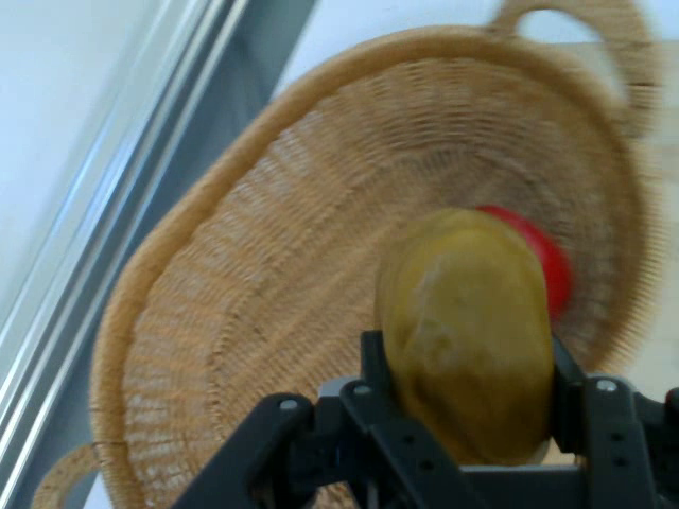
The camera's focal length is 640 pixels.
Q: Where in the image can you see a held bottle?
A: I can't answer that: there isn't a held bottle in the photo.
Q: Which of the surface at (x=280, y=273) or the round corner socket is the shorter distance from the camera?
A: I can't see the round corner socket here.
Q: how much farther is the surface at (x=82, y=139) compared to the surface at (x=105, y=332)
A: Estimated 19.0 centimetres.
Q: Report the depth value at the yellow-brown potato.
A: Approximately 15.0 centimetres.
